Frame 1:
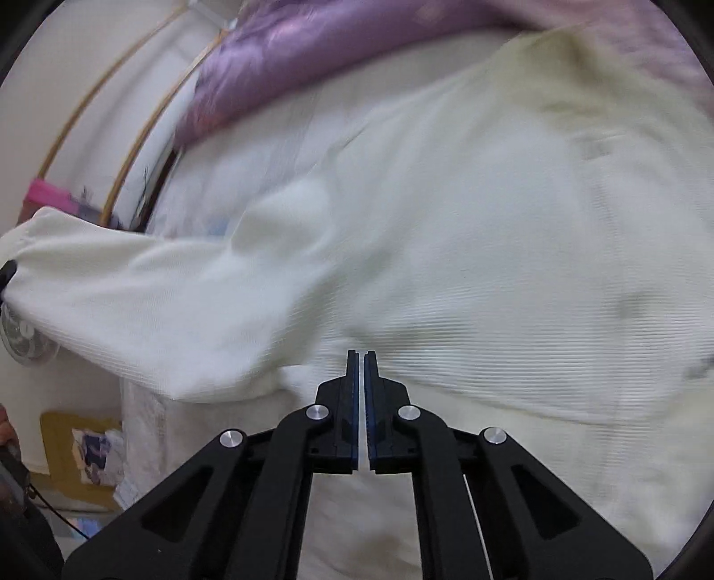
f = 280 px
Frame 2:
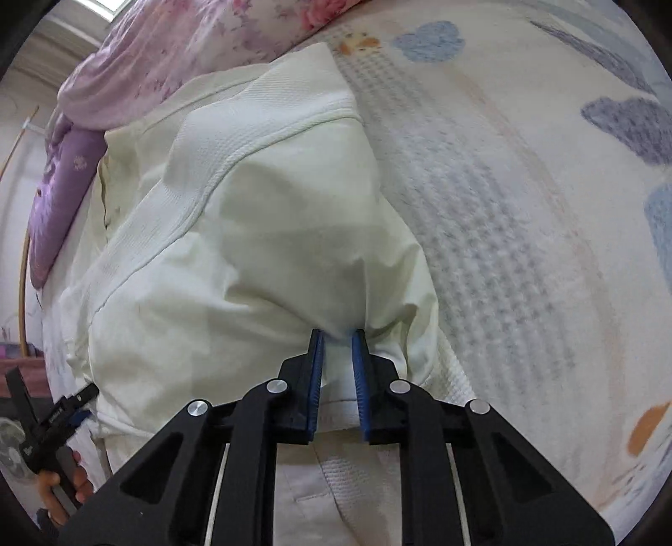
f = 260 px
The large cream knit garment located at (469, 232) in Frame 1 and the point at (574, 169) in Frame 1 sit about 12.3 centimeters from each other.
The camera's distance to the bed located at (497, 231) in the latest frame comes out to 12.2 centimeters.
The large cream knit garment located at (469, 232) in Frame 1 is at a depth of 20.3 centimeters.
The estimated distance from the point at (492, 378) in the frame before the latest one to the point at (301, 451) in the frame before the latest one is 15.4 centimeters.
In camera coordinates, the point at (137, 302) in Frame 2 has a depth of 12.1 centimeters.
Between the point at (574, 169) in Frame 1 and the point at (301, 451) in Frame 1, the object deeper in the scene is the point at (574, 169) in Frame 1.
